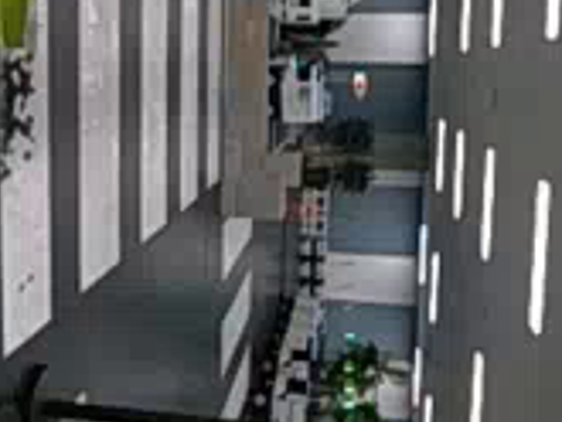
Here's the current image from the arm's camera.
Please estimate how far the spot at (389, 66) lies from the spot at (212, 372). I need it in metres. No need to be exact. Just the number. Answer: 9.70
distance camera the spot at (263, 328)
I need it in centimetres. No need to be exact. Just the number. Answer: 1055
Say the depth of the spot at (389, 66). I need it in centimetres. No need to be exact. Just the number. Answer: 1499
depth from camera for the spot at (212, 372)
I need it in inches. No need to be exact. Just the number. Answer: 267
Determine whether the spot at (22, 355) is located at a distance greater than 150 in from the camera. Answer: No
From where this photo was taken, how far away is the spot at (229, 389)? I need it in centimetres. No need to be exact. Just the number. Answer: 774
